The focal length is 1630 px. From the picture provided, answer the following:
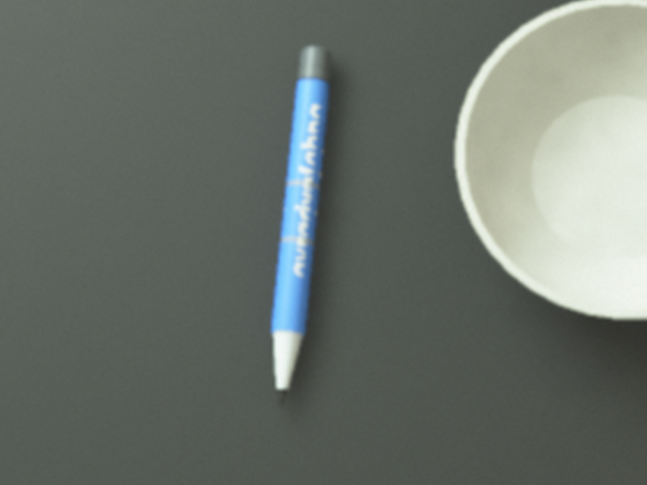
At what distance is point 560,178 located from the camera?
25.97 inches

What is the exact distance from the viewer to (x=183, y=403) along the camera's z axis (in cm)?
65.5

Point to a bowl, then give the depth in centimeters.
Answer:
(625, 158), 65.9 centimeters

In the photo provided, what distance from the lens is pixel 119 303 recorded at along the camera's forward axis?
0.67 meters

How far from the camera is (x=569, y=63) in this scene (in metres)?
0.66

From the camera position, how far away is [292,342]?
64.7 centimetres
